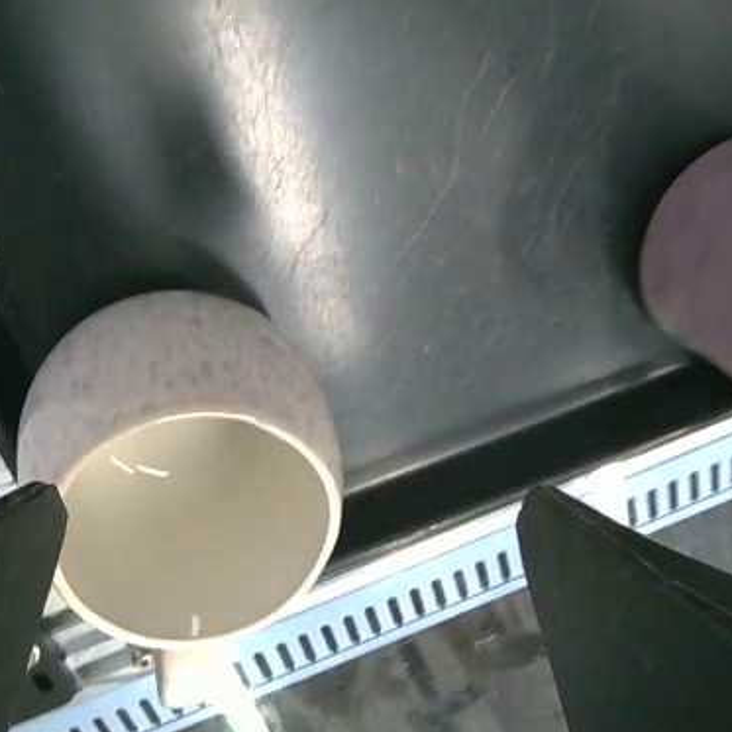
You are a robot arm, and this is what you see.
Prompt: From the camera's own point of view, is the cream-white cup toward its left or right? Return JSON.
Response: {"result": "left"}

Prompt: Hit the cream-white cup from its right side, as seen in the image: would it move toward the picture's middle? Return JSON.
Response: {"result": "no"}

